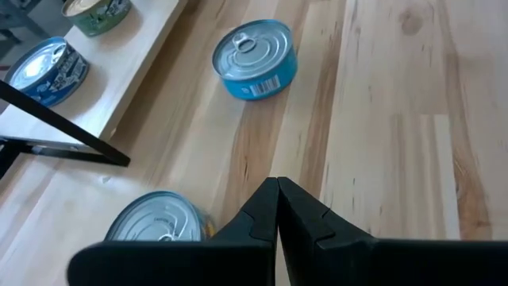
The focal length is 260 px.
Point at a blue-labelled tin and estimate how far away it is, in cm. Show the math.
Pixel: (255, 56)
Opposite edges: (215, 70), (293, 50)
Apparent size = sqrt((293 - 215)^2 + (70 - 50)^2) = 81 px
Real size: about 8.0 cm
Depth = focal length * real size / apparent size = 260 * 8.0 / 81 = 25.7 cm
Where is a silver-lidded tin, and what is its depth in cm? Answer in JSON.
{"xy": [161, 218], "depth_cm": 19.6}
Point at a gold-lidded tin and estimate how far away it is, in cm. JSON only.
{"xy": [94, 15], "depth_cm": 33.5}
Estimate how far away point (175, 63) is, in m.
0.34
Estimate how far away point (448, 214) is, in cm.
16.5
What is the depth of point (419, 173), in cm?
18.2
